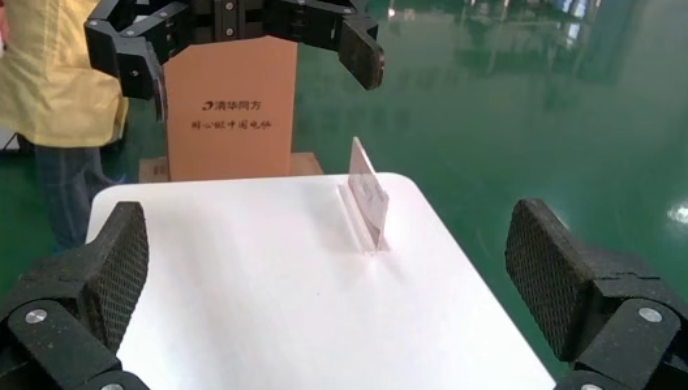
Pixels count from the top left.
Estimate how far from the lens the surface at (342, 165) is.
3.00 m.
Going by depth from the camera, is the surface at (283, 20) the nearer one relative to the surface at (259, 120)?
Yes.
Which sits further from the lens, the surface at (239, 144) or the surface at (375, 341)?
The surface at (239, 144).
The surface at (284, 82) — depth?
2.22 m.
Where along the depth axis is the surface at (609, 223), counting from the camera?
2.69 m.
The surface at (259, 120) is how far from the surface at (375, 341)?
1.64 m.
